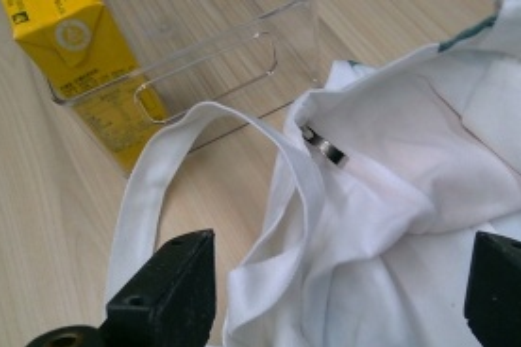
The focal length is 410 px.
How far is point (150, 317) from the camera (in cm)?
6.6
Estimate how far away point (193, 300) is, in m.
0.083
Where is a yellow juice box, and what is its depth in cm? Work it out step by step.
Position in the image: (67, 33)
Edge pixels: (54, 94), (124, 42)
Span in pixels = √((124 - 54)² + (94 - 42)²) = 87 px
True span ≈ 4.2 cm
Depth = focal length × true span / span in pixels = 410 × 4.2 / 87 = 19.8 cm
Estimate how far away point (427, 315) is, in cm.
22.1
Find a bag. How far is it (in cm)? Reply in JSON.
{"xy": [518, 134], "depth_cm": 23.0}
